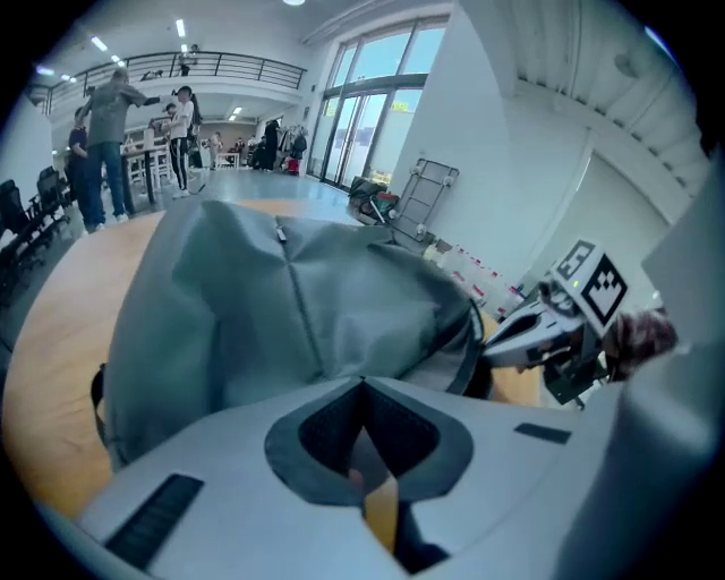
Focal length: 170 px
> What distance is pixel [494, 169] from the camera at?
About 1.49 meters from the camera.
> depth of pixel [404, 150]
I'd estimate 2.28 meters.
> Ranking pixel [427, 169] and pixel [468, 150] by distance from the camera, which comes out farther?
It would be pixel [427, 169].
> Looking from the camera, how much further away is pixel [291, 161] than pixel [431, 219]?
My estimate is 2.04 meters.
> Pixel [444, 203] is how far from the camera?
It's about 2.07 meters away.
> I want to know how far pixel [494, 169] is from pixel [444, 203].
Around 0.79 meters.
> How long would a straight line from pixel [468, 150] to pixel [427, 169] be?
0.63 meters
